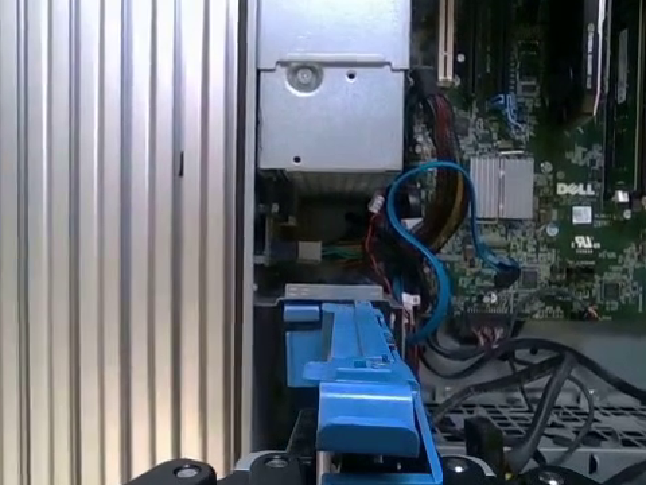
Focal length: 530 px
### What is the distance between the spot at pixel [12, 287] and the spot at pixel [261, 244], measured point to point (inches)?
10.1 in

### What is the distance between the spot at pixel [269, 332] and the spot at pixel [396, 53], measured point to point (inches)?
5.5 in

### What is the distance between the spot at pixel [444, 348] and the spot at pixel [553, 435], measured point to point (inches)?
3.5 in

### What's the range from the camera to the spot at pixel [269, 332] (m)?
0.258 m

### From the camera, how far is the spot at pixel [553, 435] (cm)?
31.4 cm

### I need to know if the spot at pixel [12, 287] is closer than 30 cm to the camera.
no

